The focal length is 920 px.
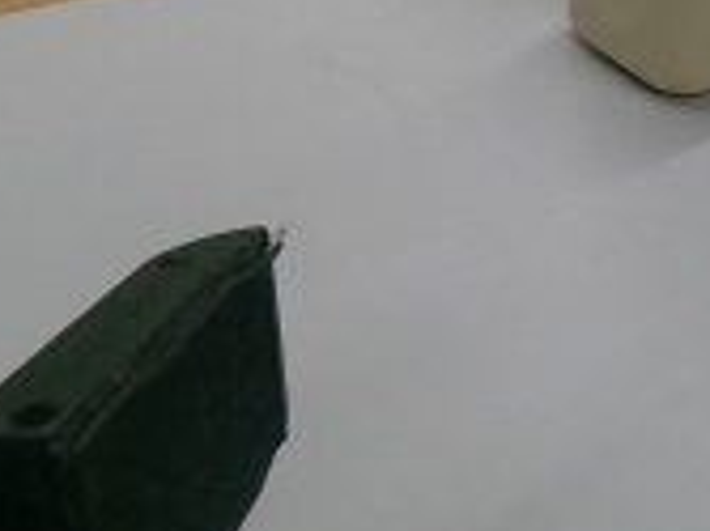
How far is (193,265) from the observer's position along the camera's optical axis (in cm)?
9.1

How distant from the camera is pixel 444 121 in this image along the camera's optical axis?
34.7 cm

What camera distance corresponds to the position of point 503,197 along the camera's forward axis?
31.2 cm

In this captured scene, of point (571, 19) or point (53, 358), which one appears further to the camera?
point (571, 19)

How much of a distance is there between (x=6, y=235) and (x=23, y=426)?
0.821 ft

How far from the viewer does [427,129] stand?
1.123 ft

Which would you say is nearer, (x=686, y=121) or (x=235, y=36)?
(x=686, y=121)

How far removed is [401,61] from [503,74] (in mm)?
42

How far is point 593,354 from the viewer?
10.19 inches

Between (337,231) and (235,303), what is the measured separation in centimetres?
21.4

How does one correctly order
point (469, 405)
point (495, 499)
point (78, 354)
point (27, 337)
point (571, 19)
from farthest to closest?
1. point (571, 19)
2. point (27, 337)
3. point (469, 405)
4. point (495, 499)
5. point (78, 354)

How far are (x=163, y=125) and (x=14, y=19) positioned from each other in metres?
0.10

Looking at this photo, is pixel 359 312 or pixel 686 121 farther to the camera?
pixel 686 121

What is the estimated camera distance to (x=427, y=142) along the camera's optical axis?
336 mm

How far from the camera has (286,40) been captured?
39.2 cm

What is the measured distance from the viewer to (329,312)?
27.7 cm

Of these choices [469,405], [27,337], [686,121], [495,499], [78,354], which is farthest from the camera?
[686,121]

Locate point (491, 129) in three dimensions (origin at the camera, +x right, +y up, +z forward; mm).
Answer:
(51, 51, 341)

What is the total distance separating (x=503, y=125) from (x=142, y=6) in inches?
6.67

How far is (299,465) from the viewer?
0.24 meters

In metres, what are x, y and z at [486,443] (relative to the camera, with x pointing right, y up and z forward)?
(0.035, -0.046, 0.239)

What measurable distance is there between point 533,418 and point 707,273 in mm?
83

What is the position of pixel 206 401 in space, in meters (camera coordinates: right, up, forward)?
(-0.012, -0.012, 0.084)
